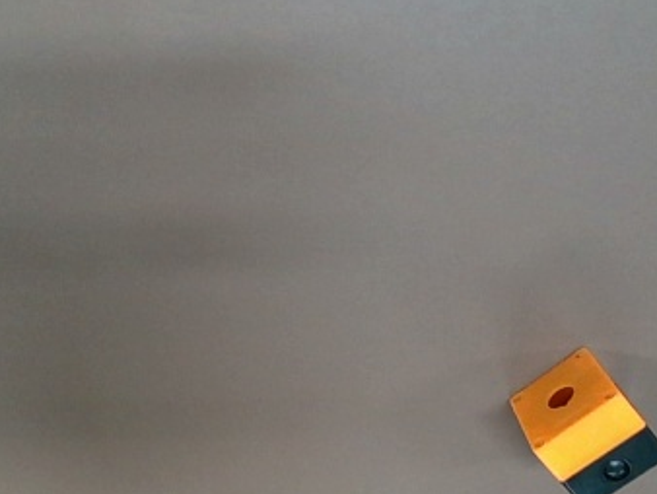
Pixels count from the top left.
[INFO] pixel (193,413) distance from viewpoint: 59 cm
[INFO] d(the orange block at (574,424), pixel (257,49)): 33 cm
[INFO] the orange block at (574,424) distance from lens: 51 cm
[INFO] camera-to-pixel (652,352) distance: 58 cm
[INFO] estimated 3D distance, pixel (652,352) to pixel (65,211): 45 cm
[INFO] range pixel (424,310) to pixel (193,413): 20 cm
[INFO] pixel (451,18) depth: 50 cm
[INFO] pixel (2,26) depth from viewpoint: 50 cm
